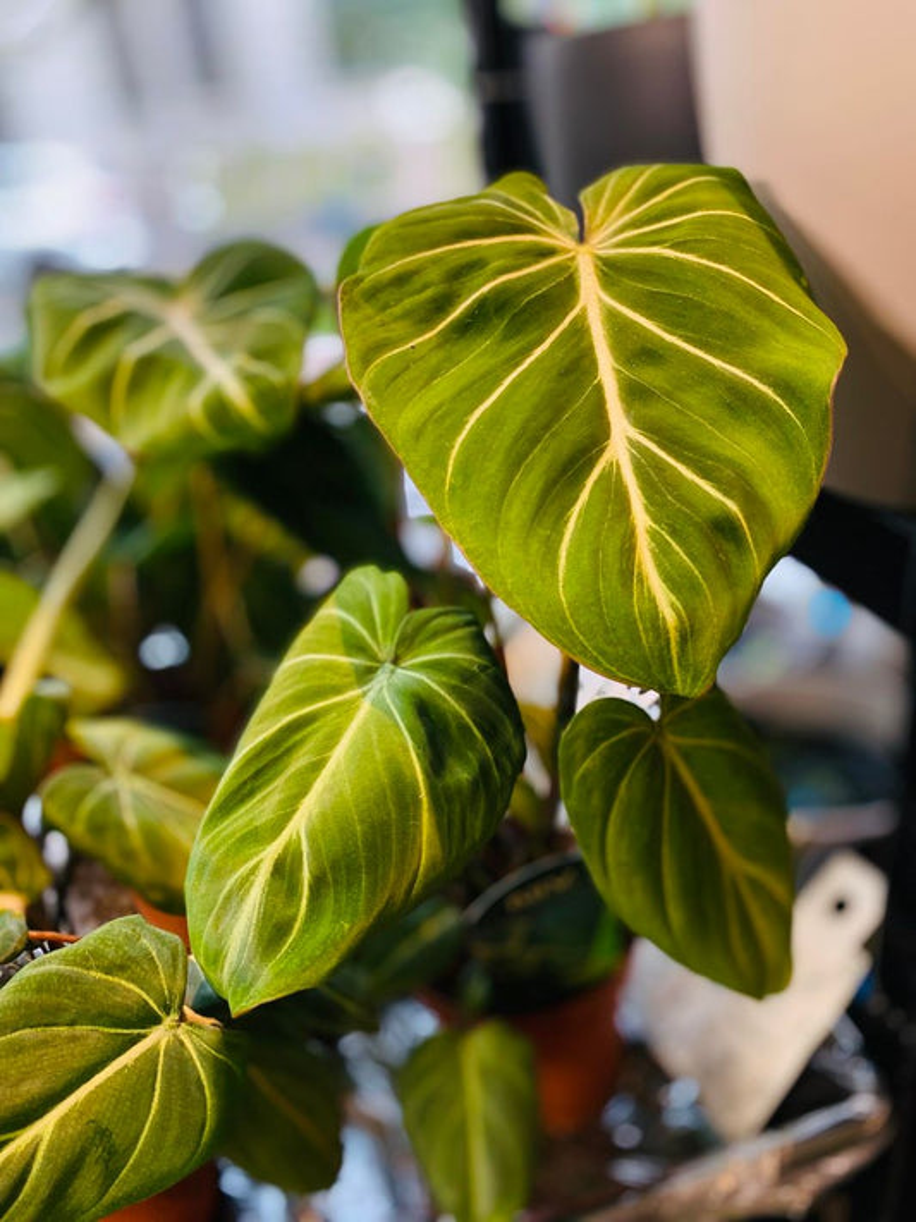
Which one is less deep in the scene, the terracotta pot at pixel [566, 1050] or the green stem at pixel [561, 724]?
the green stem
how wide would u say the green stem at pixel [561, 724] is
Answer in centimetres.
0.4 cm
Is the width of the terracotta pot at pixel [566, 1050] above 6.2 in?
no
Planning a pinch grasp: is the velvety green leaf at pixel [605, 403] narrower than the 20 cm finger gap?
yes
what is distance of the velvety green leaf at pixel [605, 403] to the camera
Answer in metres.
0.435 m
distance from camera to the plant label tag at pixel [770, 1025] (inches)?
25.1 in
